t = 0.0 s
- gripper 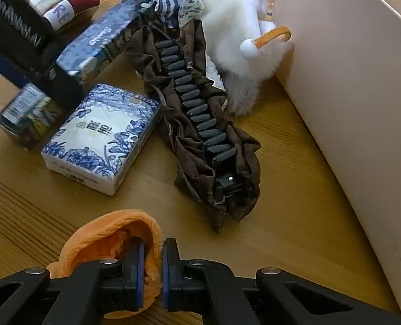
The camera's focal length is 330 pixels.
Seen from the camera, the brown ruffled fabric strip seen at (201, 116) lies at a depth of 17.5 centimeters.
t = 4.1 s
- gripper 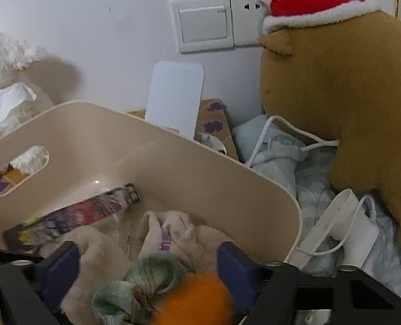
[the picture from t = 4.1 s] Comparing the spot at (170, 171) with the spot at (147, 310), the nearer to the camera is the spot at (147, 310).
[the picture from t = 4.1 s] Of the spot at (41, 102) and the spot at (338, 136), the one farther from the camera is the spot at (41, 102).
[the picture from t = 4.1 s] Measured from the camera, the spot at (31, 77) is 48.2 centimeters away.
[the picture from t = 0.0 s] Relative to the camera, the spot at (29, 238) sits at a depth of 16.2 centimeters.
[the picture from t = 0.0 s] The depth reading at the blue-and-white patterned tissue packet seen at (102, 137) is 18.0 centimeters.
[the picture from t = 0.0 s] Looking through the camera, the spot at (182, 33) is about 19.9 centimeters away.
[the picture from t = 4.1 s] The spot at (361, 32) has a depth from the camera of 32.2 centimeters.
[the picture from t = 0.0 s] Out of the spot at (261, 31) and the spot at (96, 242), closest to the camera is the spot at (96, 242).
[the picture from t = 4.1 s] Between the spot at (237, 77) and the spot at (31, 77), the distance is 33.9 centimeters.
